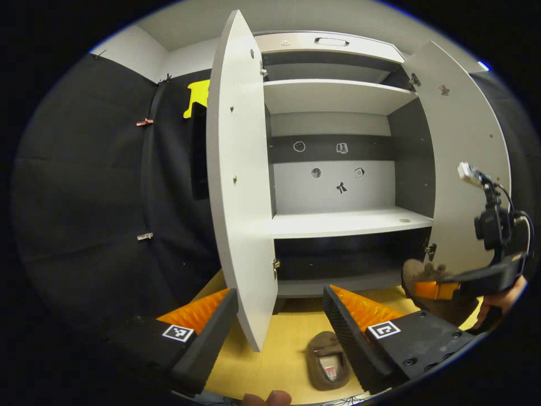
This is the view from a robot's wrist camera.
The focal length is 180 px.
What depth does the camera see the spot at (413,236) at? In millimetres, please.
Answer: 447 mm
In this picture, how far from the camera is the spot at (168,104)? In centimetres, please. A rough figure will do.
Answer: 81 cm
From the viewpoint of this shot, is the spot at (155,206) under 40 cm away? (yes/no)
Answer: No
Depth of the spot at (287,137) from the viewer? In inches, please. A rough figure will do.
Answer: 26 in
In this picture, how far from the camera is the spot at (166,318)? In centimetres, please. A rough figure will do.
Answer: 8 cm
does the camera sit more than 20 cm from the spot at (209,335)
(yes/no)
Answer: No
